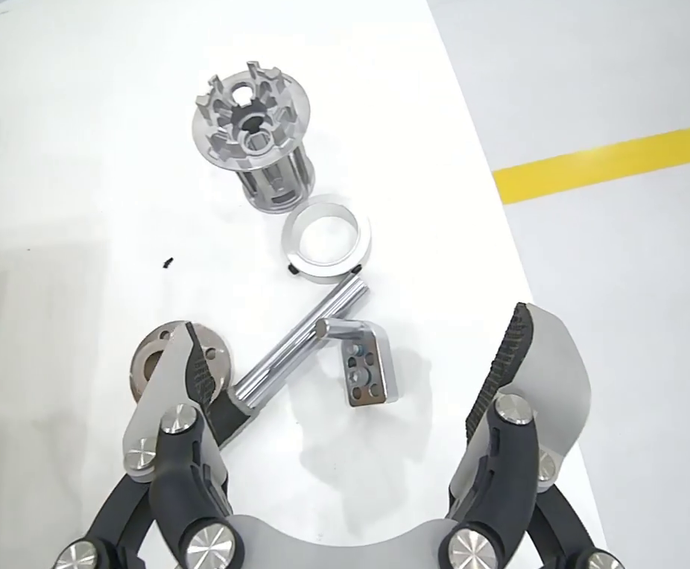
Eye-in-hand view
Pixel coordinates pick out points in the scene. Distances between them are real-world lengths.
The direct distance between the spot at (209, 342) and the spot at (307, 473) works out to 8.8 cm.
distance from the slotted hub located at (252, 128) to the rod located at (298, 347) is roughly 11.5 cm
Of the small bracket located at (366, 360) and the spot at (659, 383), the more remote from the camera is the spot at (659, 383).
